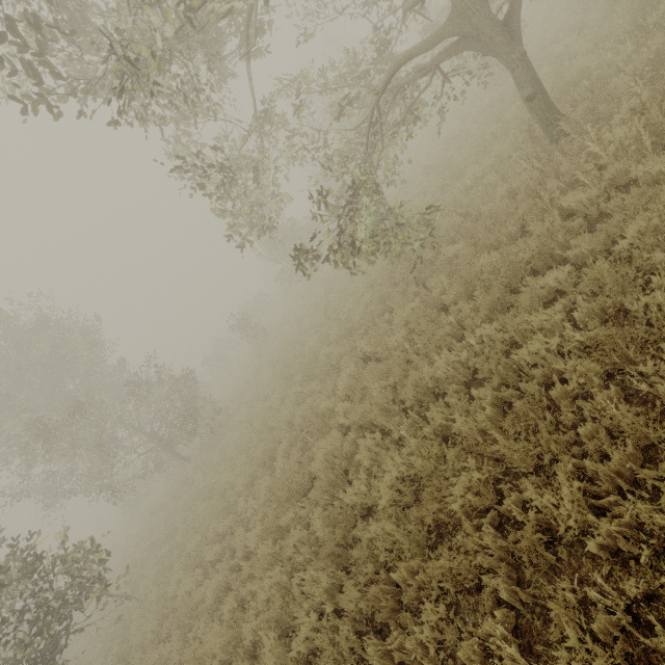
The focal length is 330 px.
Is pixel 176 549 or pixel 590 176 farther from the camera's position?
pixel 176 549

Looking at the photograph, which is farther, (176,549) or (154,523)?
(154,523)

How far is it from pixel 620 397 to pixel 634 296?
1262mm

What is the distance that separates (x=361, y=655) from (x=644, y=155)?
7.74 m

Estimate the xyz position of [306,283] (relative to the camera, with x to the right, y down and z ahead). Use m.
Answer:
(-1.87, -3.49, 23.48)

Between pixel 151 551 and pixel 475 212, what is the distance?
18.8 meters

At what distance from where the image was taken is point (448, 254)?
7.90m

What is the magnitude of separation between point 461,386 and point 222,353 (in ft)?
113

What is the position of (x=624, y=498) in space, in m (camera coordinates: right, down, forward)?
(2.65, 1.50, 3.02)

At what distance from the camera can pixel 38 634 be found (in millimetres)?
7047

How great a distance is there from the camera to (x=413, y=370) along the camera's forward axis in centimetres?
622

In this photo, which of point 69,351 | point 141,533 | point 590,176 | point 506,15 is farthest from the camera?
point 141,533

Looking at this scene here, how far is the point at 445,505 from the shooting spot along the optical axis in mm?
3789

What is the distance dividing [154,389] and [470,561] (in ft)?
58.0

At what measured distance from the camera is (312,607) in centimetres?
498

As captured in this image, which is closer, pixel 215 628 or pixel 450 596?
pixel 450 596

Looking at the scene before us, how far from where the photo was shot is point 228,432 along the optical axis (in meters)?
16.3

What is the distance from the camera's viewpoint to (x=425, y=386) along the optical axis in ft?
19.4

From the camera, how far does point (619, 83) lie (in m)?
6.20

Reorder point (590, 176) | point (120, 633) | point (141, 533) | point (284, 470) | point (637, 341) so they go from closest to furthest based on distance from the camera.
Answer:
point (637, 341)
point (590, 176)
point (284, 470)
point (120, 633)
point (141, 533)

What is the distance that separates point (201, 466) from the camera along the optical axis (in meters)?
15.6

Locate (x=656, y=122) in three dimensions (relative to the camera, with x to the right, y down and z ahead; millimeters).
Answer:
(4388, -2853, 4508)

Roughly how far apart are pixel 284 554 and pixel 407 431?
12.0 ft
